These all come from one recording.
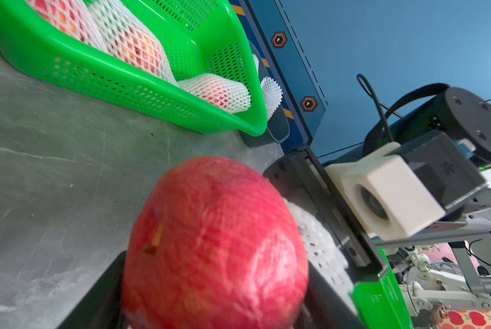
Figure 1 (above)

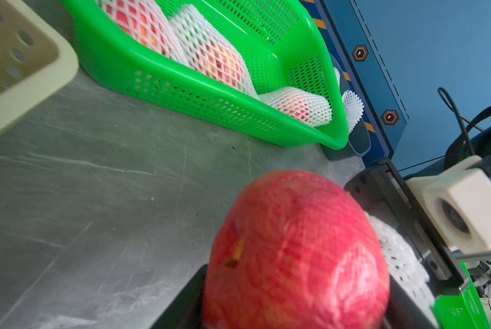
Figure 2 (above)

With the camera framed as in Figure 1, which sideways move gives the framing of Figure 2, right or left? Left
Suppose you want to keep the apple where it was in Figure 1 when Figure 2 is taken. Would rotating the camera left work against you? Yes
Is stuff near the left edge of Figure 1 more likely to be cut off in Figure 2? No
